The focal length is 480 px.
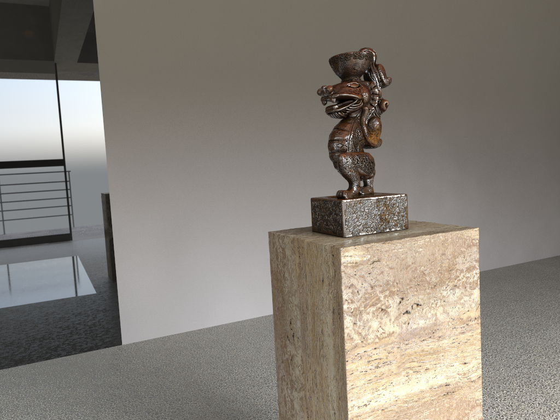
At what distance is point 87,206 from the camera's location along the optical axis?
2.30 meters

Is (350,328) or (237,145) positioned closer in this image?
(350,328)

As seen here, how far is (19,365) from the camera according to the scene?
7.23ft

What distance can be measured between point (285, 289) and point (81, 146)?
64.2 inches

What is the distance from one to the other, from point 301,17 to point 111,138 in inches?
49.8

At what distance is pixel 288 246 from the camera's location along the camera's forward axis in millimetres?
990

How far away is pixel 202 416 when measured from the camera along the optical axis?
5.45 ft

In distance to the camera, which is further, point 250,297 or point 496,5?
point 496,5

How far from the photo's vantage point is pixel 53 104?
221 cm

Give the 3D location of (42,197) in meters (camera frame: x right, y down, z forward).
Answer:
(-1.08, -0.04, 2.21)

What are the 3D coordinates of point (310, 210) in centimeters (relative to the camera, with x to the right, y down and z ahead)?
(18, 3, 284)

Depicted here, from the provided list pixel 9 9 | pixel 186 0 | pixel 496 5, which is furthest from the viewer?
pixel 496 5

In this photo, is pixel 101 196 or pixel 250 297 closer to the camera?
pixel 101 196

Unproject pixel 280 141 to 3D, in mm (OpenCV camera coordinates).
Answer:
(2, -359, 2730)

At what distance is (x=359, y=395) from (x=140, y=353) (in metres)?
1.67

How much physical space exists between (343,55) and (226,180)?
1.71 meters

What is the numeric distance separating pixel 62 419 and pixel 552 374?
1.80 metres

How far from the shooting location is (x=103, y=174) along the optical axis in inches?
91.5

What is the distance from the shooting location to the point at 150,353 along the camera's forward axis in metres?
2.26

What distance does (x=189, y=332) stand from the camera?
2524mm

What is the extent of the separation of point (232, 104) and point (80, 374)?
1491mm

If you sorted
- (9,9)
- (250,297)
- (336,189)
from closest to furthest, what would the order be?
1. (9,9)
2. (250,297)
3. (336,189)

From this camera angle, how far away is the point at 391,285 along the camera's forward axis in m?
0.87
